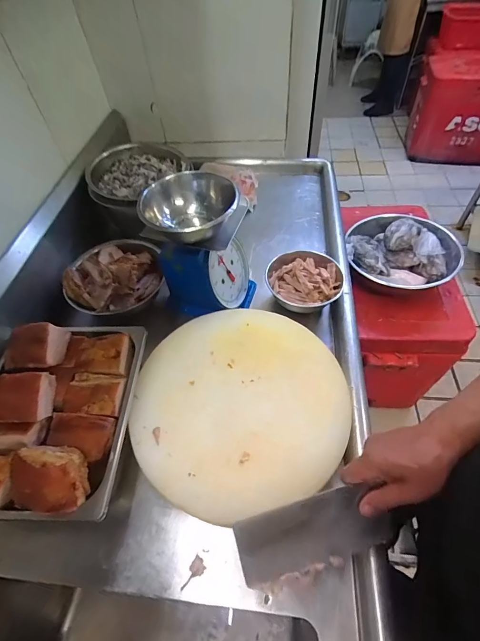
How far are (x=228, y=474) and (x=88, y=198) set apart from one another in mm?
729

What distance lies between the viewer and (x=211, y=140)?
3.562ft

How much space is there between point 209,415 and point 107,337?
0.785 feet

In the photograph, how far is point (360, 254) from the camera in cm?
105.4

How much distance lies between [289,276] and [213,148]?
65.2 cm

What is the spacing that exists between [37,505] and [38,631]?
585mm

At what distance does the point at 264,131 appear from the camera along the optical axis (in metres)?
1.054

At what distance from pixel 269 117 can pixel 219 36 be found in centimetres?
25.0

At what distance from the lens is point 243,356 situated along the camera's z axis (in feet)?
1.960

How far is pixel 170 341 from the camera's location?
0.617 m

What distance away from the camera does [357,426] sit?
55.5cm

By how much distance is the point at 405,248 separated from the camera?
105.3 cm

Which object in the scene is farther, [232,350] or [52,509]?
[232,350]

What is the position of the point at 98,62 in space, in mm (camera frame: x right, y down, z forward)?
(-388, -707, 888)

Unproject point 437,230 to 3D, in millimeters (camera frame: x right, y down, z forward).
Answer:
(667, -305, 1092)

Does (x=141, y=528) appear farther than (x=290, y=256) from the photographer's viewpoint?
No

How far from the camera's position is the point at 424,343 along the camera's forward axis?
1.002 metres

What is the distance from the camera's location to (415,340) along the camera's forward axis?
99.6cm

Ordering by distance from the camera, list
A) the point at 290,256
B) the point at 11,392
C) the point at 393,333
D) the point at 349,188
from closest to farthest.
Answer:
the point at 11,392 < the point at 290,256 < the point at 393,333 < the point at 349,188

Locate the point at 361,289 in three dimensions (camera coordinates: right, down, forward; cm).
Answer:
(41.0, -10.3, 108.8)

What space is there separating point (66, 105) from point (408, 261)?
1151 mm

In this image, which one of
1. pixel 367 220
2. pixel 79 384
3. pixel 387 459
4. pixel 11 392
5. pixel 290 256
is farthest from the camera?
pixel 367 220

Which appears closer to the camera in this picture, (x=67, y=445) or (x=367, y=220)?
(x=67, y=445)
